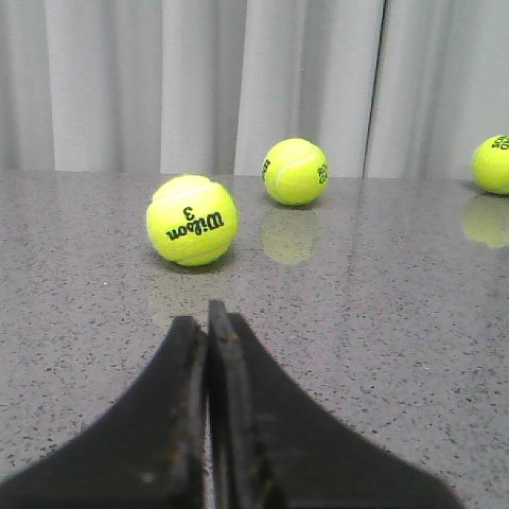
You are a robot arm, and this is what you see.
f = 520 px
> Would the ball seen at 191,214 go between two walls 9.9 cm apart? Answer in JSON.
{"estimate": true}
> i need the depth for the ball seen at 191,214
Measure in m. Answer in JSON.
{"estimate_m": 0.36}
